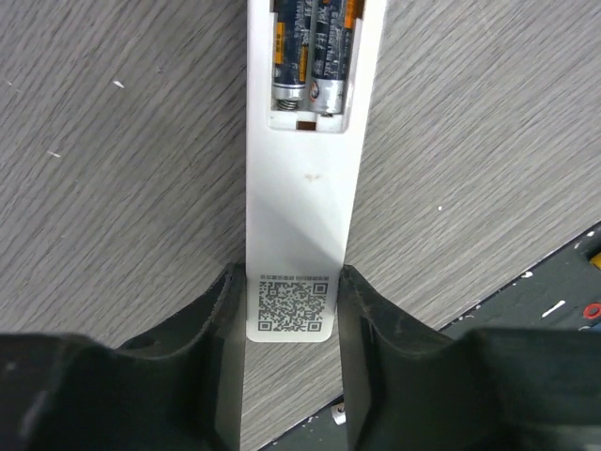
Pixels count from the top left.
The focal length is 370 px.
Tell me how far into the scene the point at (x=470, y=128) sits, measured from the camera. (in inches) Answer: 5.3 inches
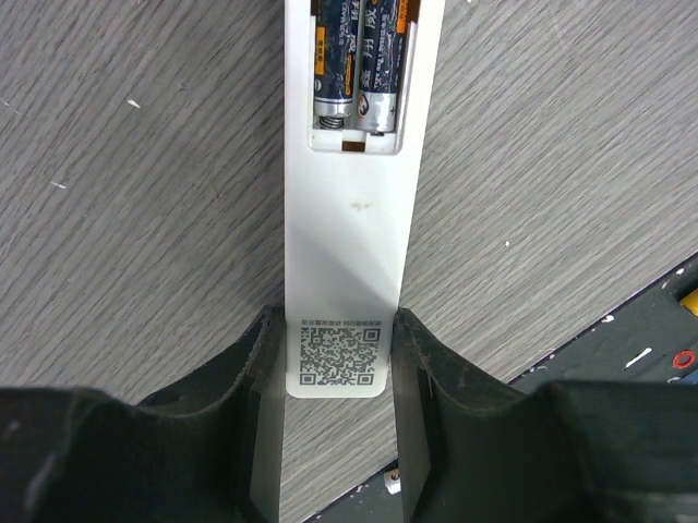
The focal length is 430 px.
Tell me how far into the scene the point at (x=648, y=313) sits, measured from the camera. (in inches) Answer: 6.8 inches
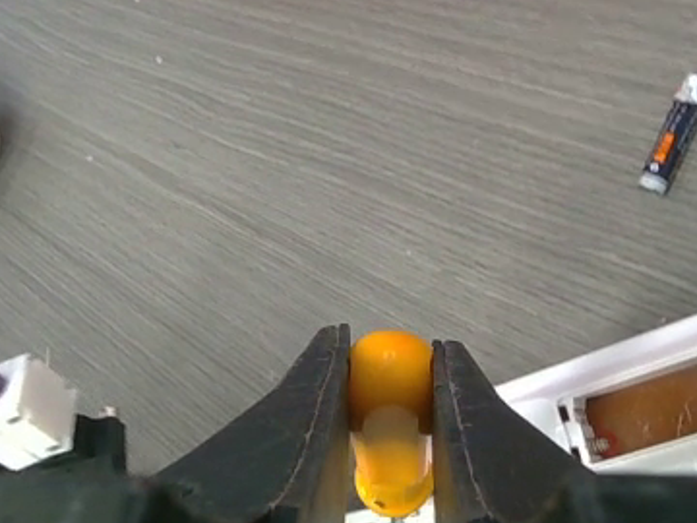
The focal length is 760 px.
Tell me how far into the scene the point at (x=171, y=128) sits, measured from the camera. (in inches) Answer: 16.6 inches
